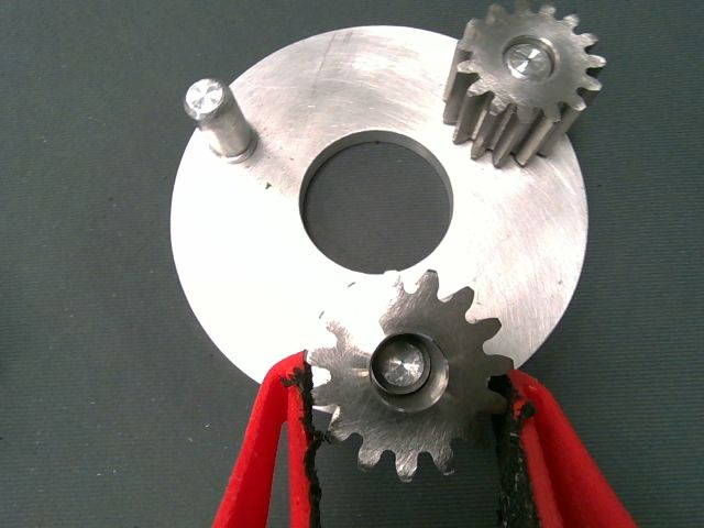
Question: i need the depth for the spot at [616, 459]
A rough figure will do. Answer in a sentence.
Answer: I'd estimate 13 cm.

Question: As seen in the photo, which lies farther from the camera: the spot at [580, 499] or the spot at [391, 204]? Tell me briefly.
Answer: The spot at [391, 204].

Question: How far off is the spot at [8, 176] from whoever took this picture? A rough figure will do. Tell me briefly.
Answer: Close to 15 cm.

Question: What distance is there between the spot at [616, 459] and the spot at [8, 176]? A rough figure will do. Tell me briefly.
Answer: Looks like 22 cm.

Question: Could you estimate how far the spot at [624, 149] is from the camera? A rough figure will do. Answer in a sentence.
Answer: Its depth is about 15 cm.

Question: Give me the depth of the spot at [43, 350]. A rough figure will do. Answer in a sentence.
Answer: It's roughly 13 cm from the lens.

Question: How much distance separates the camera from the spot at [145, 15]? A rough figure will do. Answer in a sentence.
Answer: The depth is 16 cm.

